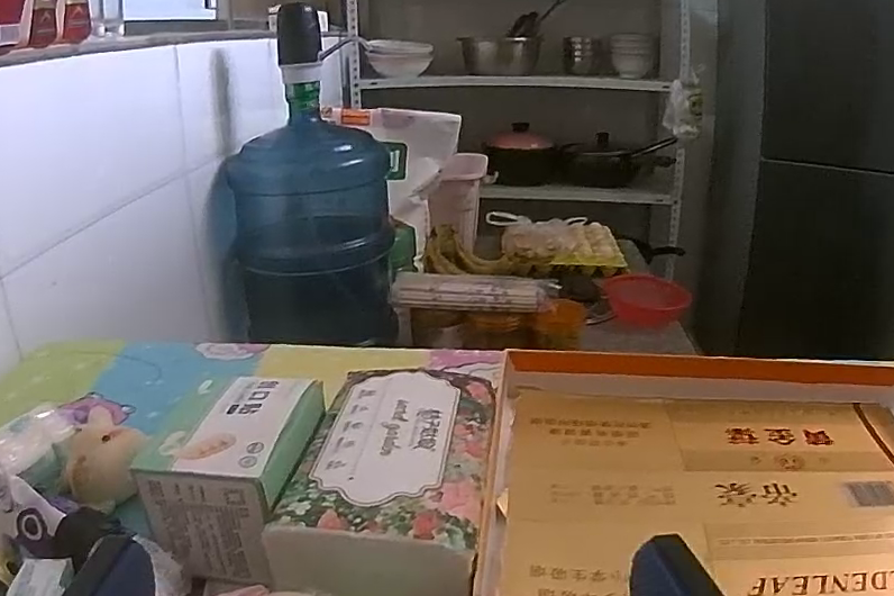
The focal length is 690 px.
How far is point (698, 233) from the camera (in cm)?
222.0
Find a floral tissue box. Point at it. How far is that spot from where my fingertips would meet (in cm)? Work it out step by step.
Where the fingertips would meet: at (401, 537), depth ≈ 12.9 cm
Floral tissue box: at (390, 475), depth ≈ 29.1 cm
Forward = object depth - fingertip depth = 29.1 - 12.9 = 16.2 cm
Right of the fingertips ≈ -0.3 cm
Down from the fingertips ≈ 1.8 cm
Total distance = sqrt(forward^2 + right^2 + down^2) = sqrt(16.2^2 + (-0.3)^2 + 1.8^2) = 16.3 cm
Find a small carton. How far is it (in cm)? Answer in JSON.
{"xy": [229, 462], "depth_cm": 29.0}
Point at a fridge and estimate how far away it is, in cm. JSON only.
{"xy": [817, 126], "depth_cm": 163.5}
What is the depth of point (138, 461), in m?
0.295
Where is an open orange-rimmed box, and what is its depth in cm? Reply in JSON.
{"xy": [750, 496], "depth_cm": 33.6}
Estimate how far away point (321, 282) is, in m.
1.108
